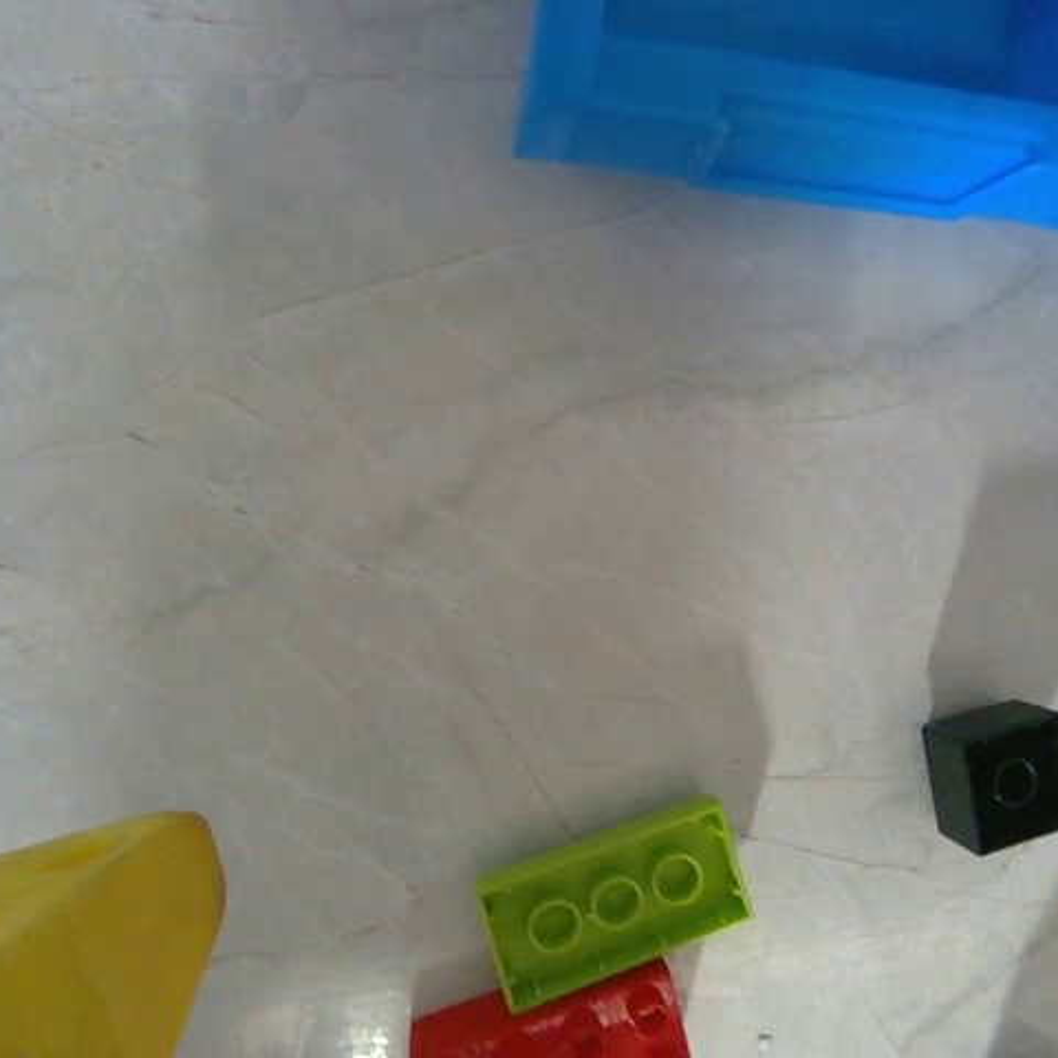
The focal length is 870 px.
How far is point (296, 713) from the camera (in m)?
0.206
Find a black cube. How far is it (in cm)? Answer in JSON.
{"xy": [1001, 774], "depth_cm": 22.5}
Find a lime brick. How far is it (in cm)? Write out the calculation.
Location: (613, 900)
Edges: (491, 947), (737, 858)
Apparent span = sqrt((737 - 491)^2 + (947 - 858)^2) = 262 px
True span ≈ 6.4 cm
Depth = focal length * true span / apparent span = 870 * 6.4 / 262 = 21.3 cm
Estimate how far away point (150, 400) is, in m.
0.199
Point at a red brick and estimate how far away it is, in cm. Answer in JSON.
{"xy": [547, 1021], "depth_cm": 20.3}
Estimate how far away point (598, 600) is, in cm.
22.3
